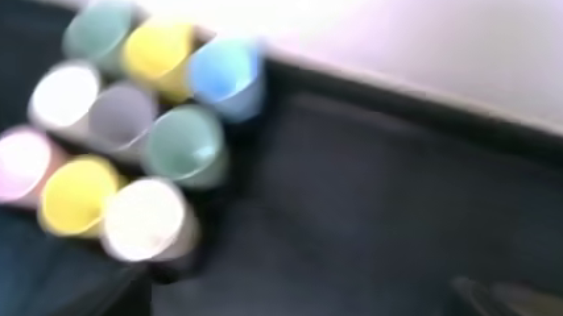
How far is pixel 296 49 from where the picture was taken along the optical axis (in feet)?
1.525

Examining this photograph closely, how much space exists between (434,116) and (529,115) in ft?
0.295

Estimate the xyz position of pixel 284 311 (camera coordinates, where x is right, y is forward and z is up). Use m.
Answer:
(0.003, 0.438, -0.154)

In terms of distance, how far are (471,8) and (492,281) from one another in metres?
0.260

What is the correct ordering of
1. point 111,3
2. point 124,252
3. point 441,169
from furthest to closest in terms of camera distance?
point 111,3
point 441,169
point 124,252

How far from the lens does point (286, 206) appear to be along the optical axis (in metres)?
0.473

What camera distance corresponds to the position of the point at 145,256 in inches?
15.51

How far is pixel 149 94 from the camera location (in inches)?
17.88

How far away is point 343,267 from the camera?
0.442 metres

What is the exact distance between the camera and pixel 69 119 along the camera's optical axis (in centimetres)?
45.1

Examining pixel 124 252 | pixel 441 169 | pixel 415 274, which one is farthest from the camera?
pixel 441 169

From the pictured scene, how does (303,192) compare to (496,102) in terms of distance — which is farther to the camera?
(303,192)

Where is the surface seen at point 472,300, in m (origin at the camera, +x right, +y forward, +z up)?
(0.036, 0.080, -0.027)

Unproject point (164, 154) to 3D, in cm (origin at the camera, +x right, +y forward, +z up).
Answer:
(-11.6, 43.5, 0.4)

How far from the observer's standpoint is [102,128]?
1.476 ft

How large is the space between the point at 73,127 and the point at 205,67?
148mm

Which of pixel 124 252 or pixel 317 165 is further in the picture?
pixel 317 165

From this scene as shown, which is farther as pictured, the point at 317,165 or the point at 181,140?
the point at 317,165

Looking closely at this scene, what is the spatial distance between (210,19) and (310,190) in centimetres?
22.0

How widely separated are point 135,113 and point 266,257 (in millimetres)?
203

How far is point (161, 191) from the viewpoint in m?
0.409

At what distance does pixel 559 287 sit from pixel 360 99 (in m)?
0.270

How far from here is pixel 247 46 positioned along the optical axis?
0.455 m
